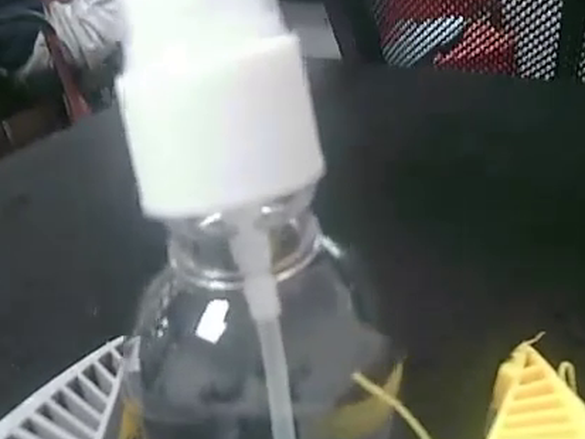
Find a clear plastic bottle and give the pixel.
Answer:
[210,388]

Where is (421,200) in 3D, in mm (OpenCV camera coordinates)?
(56, -8, 289)

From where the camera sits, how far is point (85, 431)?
0.098 meters

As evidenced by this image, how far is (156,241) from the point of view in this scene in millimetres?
285

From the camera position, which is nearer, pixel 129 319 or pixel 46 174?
pixel 129 319

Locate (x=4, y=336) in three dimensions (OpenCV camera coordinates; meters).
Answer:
(-0.110, 0.045, 0.237)

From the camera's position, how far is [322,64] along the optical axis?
45.7cm

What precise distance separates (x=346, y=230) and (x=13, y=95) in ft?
4.974

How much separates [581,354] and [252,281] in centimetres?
14.4

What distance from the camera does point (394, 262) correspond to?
9.93 inches

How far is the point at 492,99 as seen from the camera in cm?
36.8

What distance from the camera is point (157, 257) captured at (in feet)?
0.899

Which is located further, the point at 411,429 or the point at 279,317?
the point at 411,429

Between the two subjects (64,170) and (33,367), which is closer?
(33,367)

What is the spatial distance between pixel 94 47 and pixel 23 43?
0.550ft

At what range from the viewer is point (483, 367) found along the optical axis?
0.203m

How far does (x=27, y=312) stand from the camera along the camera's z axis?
24.9cm

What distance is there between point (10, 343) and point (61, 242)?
0.227 ft
